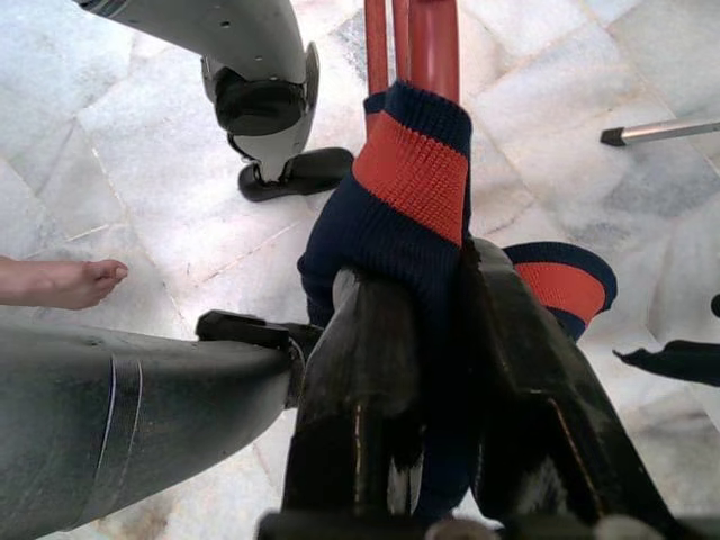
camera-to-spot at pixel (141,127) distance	78 cm
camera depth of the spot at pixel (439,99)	7 cm
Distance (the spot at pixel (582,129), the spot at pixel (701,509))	62 cm
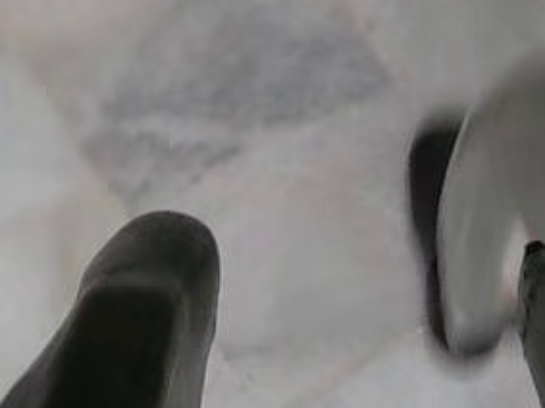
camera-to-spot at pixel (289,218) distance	63 cm
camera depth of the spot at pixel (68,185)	66 cm
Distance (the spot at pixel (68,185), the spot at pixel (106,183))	3 cm
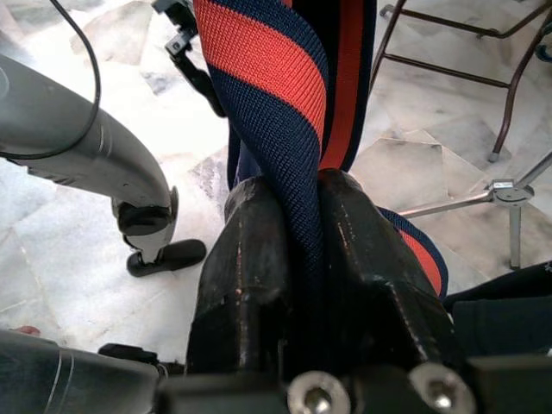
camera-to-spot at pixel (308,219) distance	7 cm
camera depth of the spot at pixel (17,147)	31 cm
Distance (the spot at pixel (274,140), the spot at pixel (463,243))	105 cm
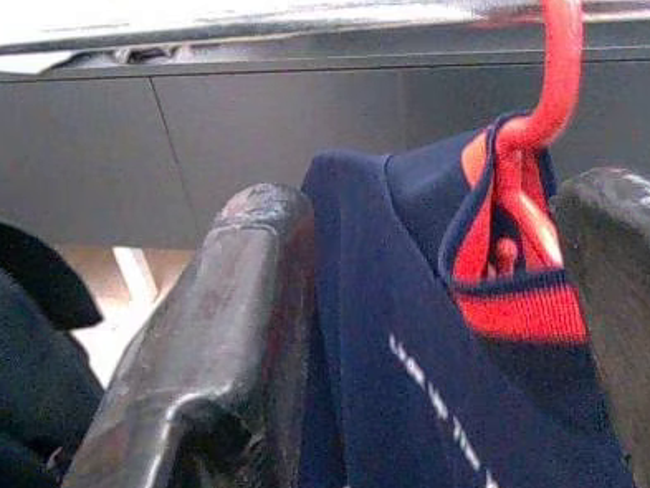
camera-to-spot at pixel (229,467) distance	6 cm
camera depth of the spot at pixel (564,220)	10 cm
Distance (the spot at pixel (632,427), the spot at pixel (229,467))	5 cm
